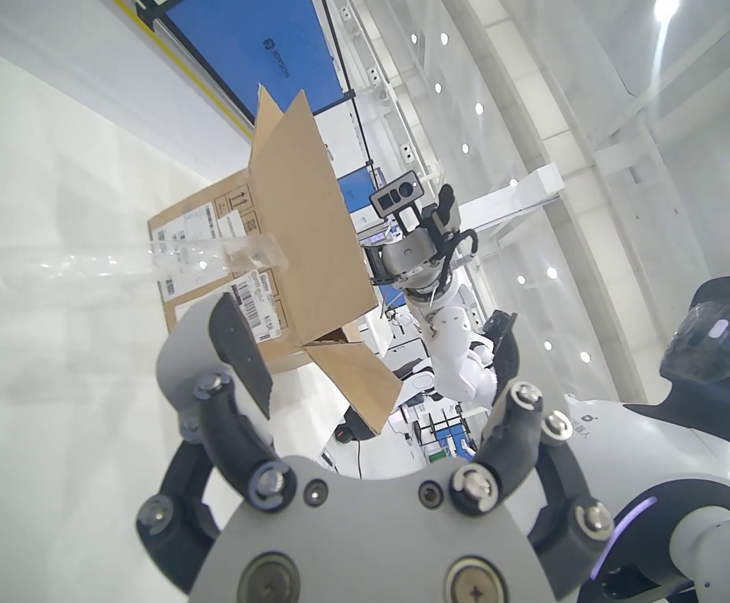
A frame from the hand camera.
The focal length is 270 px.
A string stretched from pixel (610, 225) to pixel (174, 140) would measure 5.34m.
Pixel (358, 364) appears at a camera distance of 0.41m.
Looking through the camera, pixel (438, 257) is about 0.28m away.
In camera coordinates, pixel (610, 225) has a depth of 3.95m.
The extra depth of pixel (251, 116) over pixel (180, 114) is 0.91m.
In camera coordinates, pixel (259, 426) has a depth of 0.08m.
